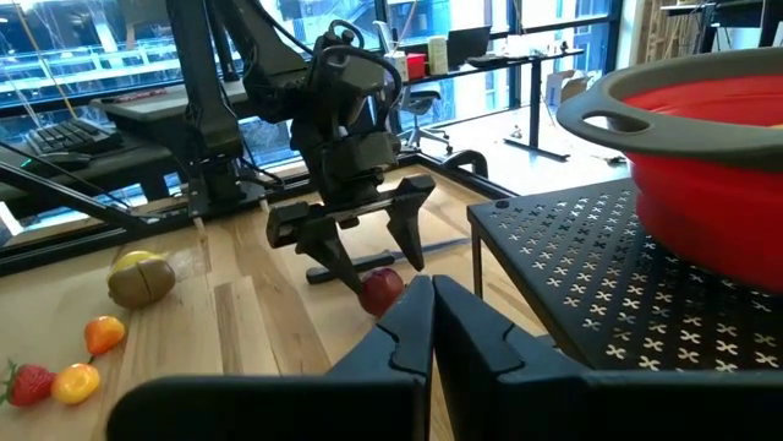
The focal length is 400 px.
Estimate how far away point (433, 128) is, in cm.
388.1
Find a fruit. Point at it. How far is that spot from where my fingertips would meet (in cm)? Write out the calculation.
Where the fingertips would meet: at (437, 288), depth ≈ 10.9 cm
Fruit: at (77, 381), depth ≈ 33.1 cm
Ahead = object depth − fingertip depth = 33.1 − 10.9 = 22.2 cm
Right of the fingertips ≈ -28.3 cm
Down from the fingertips ≈ 11.7 cm
Distance = √(ahead² + right² + down²) = √(22.2² + (-28.3)² + 11.7²) = 37.8 cm
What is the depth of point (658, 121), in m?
0.142
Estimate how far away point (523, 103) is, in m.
4.113
